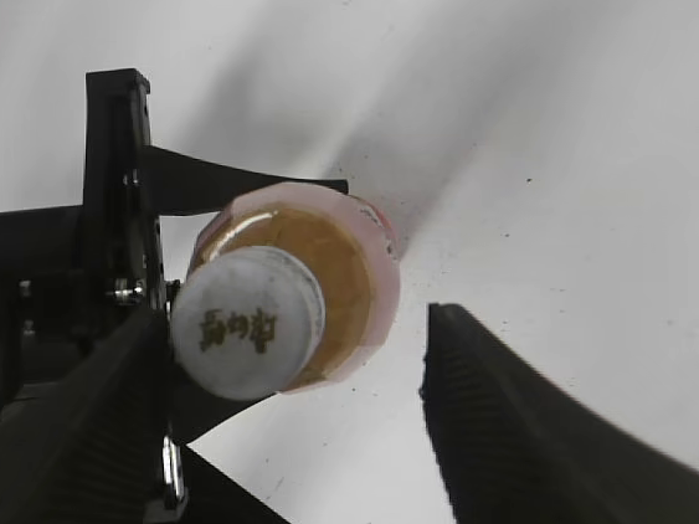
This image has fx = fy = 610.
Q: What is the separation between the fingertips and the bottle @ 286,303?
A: Approximately 1.1 centimeters.
